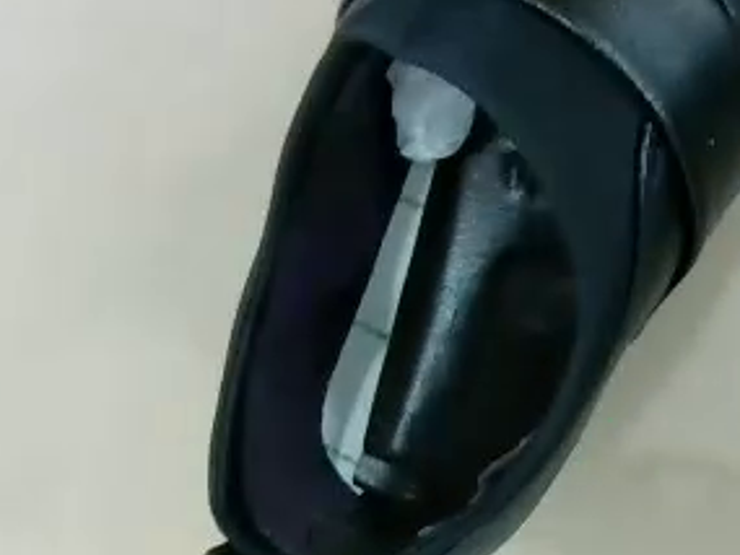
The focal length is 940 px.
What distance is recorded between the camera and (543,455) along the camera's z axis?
0.494 feet

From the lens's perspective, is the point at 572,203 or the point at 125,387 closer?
the point at 572,203

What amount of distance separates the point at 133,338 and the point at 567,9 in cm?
21.2

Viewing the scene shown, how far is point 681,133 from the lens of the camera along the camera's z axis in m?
0.133

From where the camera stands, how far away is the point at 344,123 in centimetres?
16.8

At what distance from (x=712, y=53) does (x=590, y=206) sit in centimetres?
3.3

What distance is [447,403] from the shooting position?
193 millimetres

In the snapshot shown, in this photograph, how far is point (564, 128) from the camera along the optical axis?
0.419 feet

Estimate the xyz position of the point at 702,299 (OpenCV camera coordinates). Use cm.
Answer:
(7.9, 0.4, 21.5)

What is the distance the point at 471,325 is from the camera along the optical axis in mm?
191

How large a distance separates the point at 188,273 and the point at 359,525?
4.91 inches

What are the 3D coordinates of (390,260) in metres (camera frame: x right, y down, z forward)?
(0.004, -0.004, 0.199)

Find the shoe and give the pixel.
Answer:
(525, 180)

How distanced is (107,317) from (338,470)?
135mm

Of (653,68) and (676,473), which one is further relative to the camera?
(676,473)

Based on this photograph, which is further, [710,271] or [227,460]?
[710,271]

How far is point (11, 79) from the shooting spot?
31.3 cm

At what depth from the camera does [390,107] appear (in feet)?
0.585
